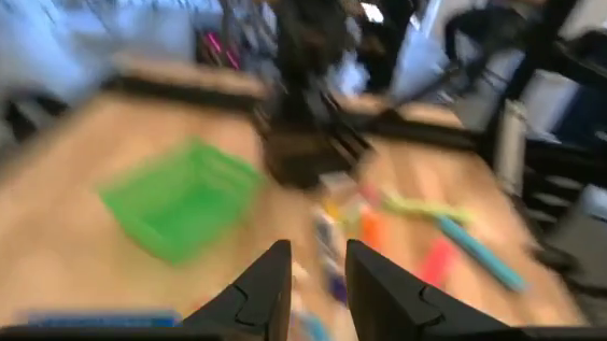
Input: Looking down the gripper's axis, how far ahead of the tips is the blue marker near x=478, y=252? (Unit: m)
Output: 0.282
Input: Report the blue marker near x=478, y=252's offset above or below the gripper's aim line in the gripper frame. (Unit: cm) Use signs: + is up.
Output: -15.4
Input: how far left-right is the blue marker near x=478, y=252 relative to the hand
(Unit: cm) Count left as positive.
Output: -22.2
